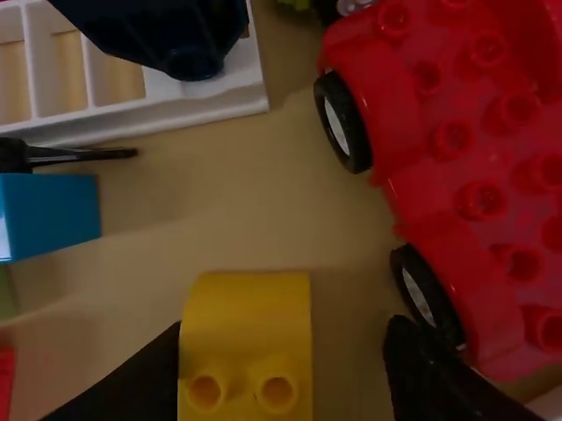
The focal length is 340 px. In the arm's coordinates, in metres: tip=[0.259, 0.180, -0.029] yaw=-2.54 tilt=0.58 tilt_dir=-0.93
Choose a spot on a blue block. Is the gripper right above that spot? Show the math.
Blue block: at (53, 215)
Spot straight below the gripper: (290, 338)
Error right in the image ≈ -0.059 m
Error up in the image ≈ 0.033 m
Image right, in the arm's axes = (cos(yaw), sin(yaw)) = (cos(-2.54), sin(-2.54)) = (-0.824, -0.566)
Image up, in the arm's axes = (-sin(yaw), cos(yaw)) = (0.566, -0.824)
Move = error right × image right + error up × image up = -0.059 × (-0.824, -0.566) + 0.033 × (0.566, -0.824) = (0.067, 0.006) m
Target = tip + move = (0.259, 0.180) + (0.067, 0.006) = (0.326, 0.186) m
Length of the move = √(0.067² + 0.006²) = 0.067 m
Lined up (within 0.02 m)? 0.067 ≥ 0.02, so no
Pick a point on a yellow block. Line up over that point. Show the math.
Yellow block: at (248, 352)
Spot straight below the gripper: (290, 338)
Error right in the image ≈ -0.009 m
Error up in the image ≈ 0.000 m
Image right, in the arm's axes = (cos(yaw), sin(yaw)) = (cos(-2.54), sin(-2.54)) = (-0.824, -0.566)
Image up, in the arm's axes = (-sin(yaw), cos(yaw)) = (0.566, -0.824)
Move = error right × image right + error up × image up = -0.009 × (-0.824, -0.566) + 0.000 × (0.566, -0.824) = (0.007, 0.005) m
Target = tip + move = (0.259, 0.180) + (0.007, 0.005) = (0.266, 0.185) m
Length of the move = √(0.007² + 0.005²) = 0.009 m
Already lined up (within 0.02 m)? 0.009 < 0.02, so yes
